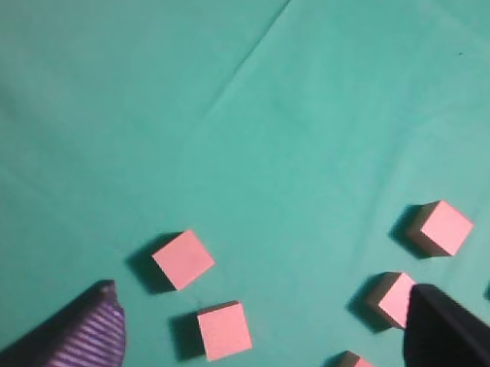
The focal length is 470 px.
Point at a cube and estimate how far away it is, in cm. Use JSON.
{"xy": [224, 332], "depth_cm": 31.4}
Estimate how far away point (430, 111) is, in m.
0.40
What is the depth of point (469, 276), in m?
0.38
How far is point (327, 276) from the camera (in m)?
0.35
